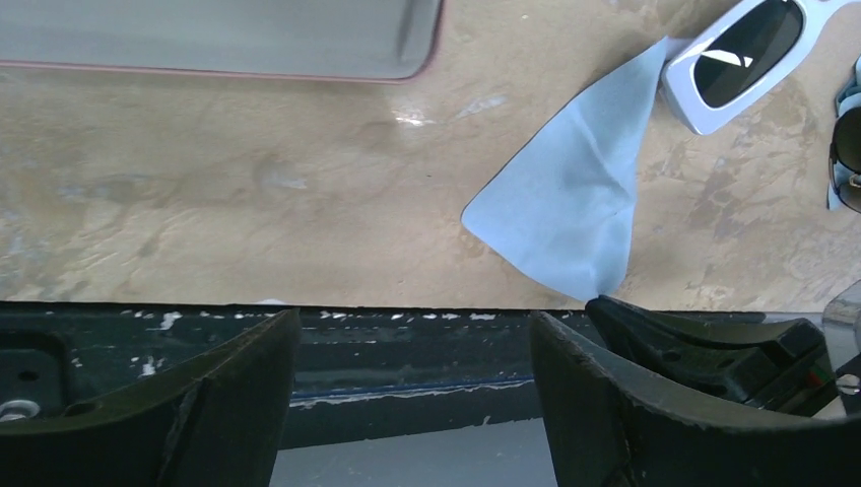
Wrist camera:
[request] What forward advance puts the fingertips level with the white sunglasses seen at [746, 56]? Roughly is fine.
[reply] 4 inches
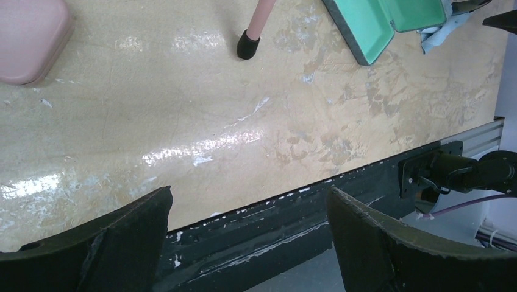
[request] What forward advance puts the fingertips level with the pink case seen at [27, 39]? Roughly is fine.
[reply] 3 inches
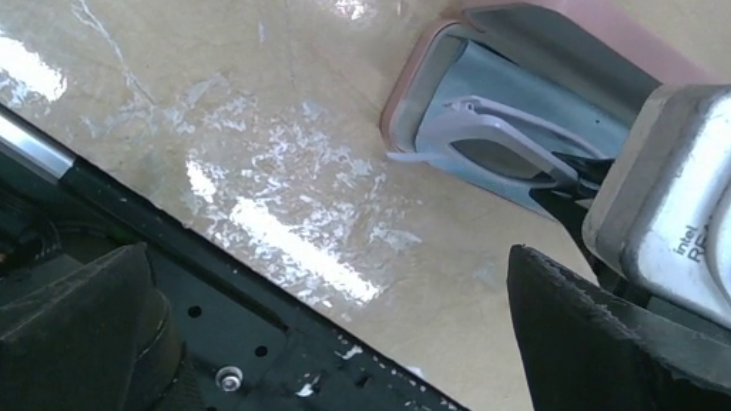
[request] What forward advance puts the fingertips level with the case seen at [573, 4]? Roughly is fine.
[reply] 4 inches
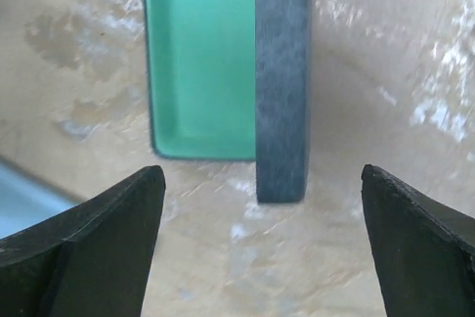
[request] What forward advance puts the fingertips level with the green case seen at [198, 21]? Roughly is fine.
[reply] 4 inches
